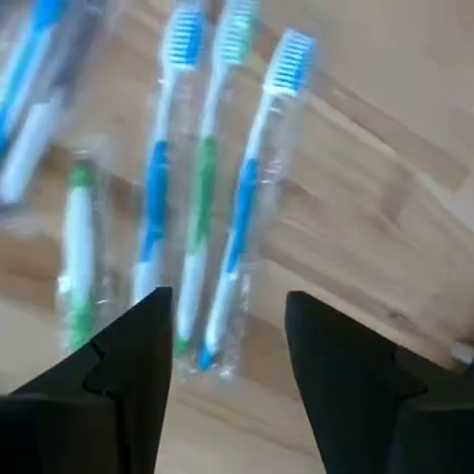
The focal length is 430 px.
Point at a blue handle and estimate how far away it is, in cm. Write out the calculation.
Position in the image: (158, 166)
Edge pixels: (151, 256), (159, 141)
Size in the image = √((159 - 151)² + (256 - 141)²) = 115 px
Actual size ≈ 6.0 cm
Depth = focal length · actual size / size in the image = 430 · 6.0 / 115 = 22.4 cm
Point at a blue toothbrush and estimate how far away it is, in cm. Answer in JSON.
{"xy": [286, 77], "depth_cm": 22.0}
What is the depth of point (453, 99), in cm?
23.7
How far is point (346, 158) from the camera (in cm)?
23.4
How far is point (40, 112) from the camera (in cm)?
20.4
